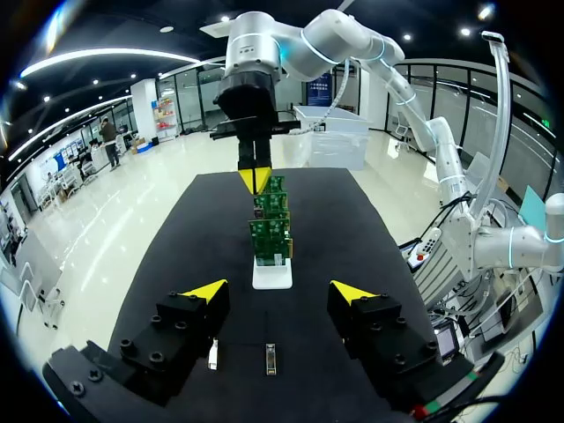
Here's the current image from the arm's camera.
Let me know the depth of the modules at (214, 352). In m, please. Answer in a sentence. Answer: The range from the camera to the modules at (214, 352) is 0.23 metres.
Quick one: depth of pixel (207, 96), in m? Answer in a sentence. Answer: Pixel (207, 96) lies at roughly 4.45 metres from the camera.
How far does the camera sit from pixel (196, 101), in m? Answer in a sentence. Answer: From the lens, pixel (196, 101) is about 4.47 metres away.
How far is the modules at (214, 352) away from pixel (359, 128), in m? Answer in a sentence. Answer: The vector from the modules at (214, 352) to pixel (359, 128) has a length of 2.67 metres.
